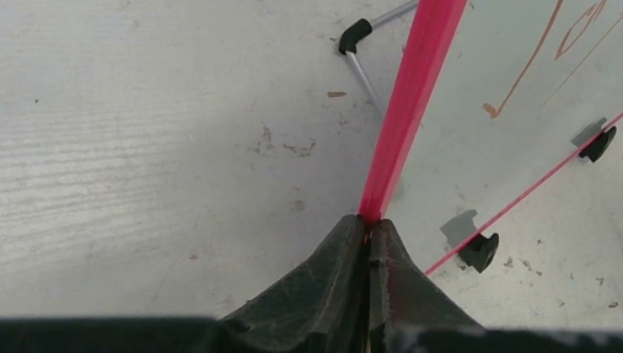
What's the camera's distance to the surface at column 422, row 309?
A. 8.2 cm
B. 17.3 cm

A

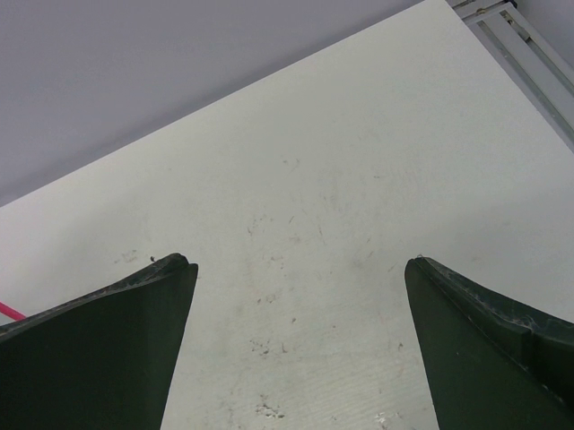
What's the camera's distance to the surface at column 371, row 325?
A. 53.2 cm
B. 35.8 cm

B

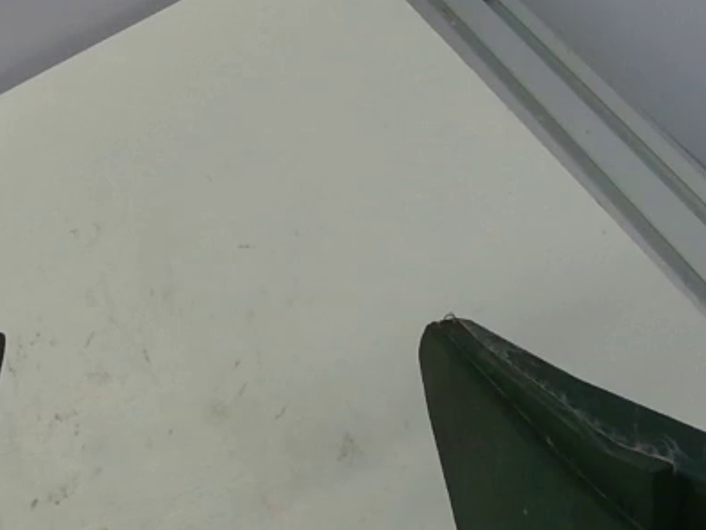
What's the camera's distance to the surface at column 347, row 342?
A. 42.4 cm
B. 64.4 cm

A

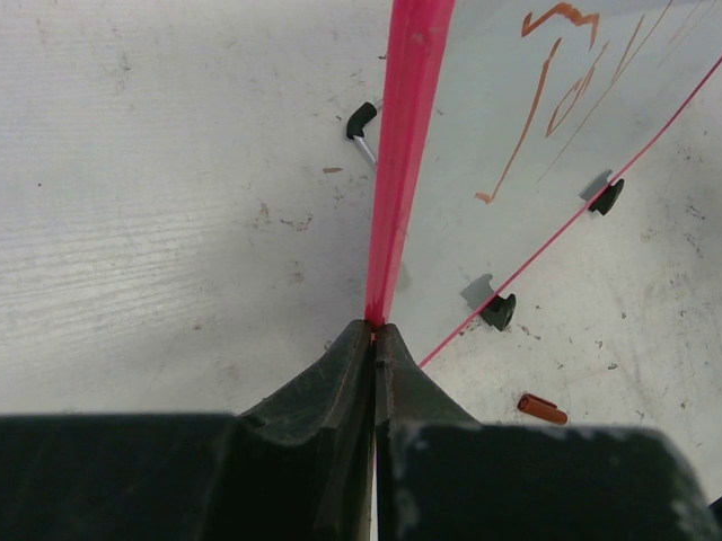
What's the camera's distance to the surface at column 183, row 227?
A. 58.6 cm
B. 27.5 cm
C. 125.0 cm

B

